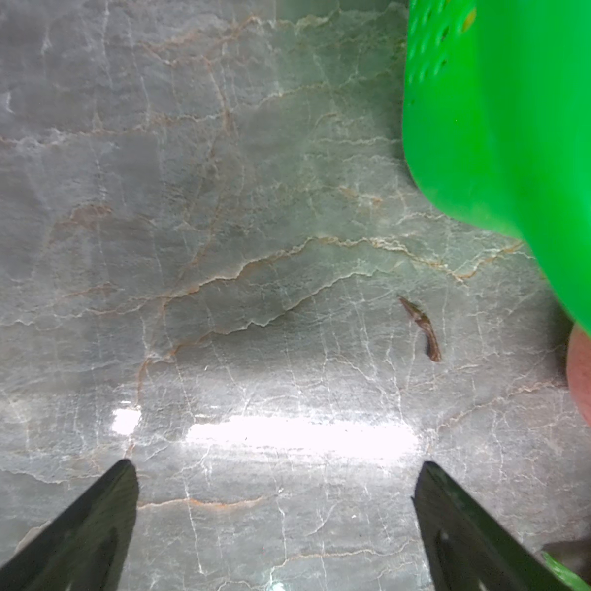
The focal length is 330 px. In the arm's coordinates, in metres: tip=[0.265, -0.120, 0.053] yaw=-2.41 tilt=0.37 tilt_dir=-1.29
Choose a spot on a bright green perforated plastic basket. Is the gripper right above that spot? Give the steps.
Bright green perforated plastic basket: at (571, 140)
Where the gripper would land: (252, 405)
Gap right in the picture ≈ 0.029 m
Gap up in the picture ≈ 0.075 m
Picture right, in the arm's axes = (cos(yaw), sin(yaw)) = (cos(-2.41), sin(-2.41)) = (-0.744, -0.668)
Picture up, in the arm's axes = (-sin(yaw), cos(yaw)) = (0.668, -0.744)
Move = gap right × picture right + gap up × picture up = 0.029 × (-0.744, -0.668) + 0.075 × (0.668, -0.744) = (0.029, -0.075) m
New position = tip + move = (0.265, -0.120) + (0.029, -0.075) = (0.294, -0.195) m
Length of the move = √(0.029² + (-0.075)²) = 0.080 m
Lined up (within 0.02 m)? 0.080 ≥ 0.02, so no
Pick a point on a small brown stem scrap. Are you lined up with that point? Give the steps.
Small brown stem scrap: at (419, 316)
Where the gripper would land: (252, 405)
Gap right in the picture ≈ 0.070 m
Gap up in the picture ≈ 0.034 m
Picture right, in the arm's axes = (cos(yaw), sin(yaw)) = (cos(-2.41), sin(-2.41)) = (-0.744, -0.668)
Picture up, in the arm's axes = (-sin(yaw), cos(yaw)) = (0.668, -0.744)
Move = gap right × picture right + gap up × picture up = 0.070 × (-0.744, -0.668) + 0.034 × (0.668, -0.744) = (-0.029, -0.072) m
New position = tip + move = (0.265, -0.120) + (-0.029, -0.072) = (0.236, -0.192) m
Length of the move = √((-0.029)² + (-0.072)²) = 0.078 m
Lined up (within 0.02 m)? 0.078 ≥ 0.02, so no
